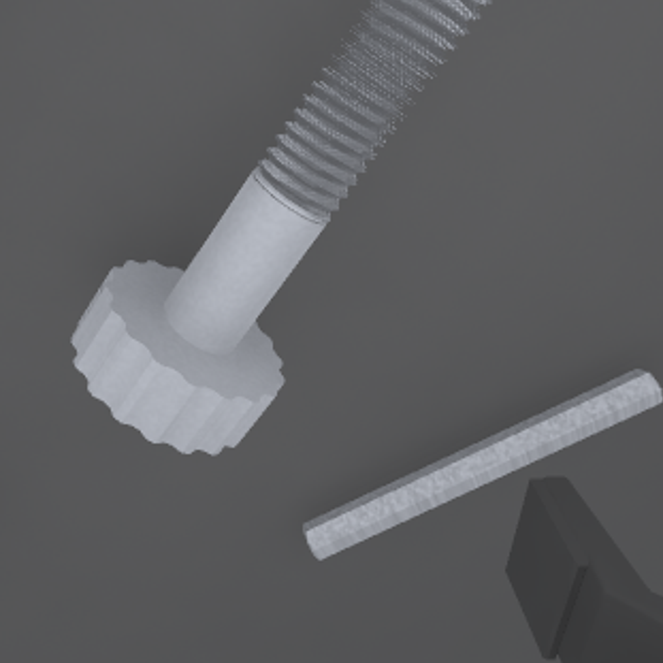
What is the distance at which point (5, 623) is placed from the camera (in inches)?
5.45

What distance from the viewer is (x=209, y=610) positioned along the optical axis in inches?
6.15

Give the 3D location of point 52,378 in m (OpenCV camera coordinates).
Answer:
(-0.046, 0.008, 0.105)

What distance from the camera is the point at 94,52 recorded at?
7.7 centimetres

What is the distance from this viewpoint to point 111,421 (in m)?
0.114

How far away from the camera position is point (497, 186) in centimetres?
10.9

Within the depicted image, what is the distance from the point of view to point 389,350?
0.405ft

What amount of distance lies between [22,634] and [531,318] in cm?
12.6

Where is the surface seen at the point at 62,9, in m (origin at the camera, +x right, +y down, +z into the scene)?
(-0.033, -0.039, 0.073)

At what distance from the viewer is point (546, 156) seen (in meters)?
0.108

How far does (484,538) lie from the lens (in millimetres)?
170
